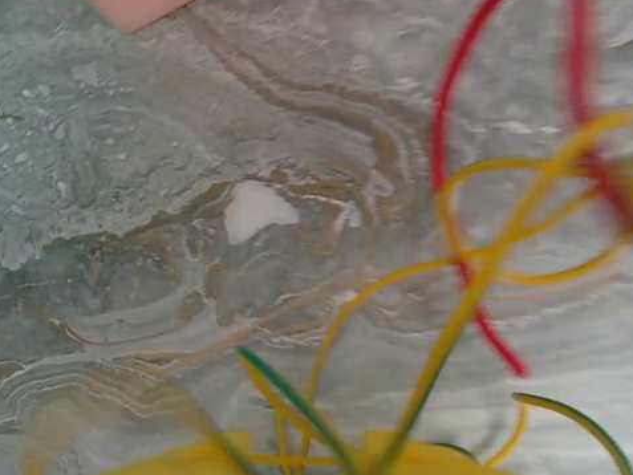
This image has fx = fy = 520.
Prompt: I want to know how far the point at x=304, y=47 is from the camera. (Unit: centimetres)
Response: 16.1

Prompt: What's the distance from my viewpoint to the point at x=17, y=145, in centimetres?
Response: 16.8

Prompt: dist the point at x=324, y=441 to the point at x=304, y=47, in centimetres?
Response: 12.0

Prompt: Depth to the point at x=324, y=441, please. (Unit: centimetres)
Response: 8.2

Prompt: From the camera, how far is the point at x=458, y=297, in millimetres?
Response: 140

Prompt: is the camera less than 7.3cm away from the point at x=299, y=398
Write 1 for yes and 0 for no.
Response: 0

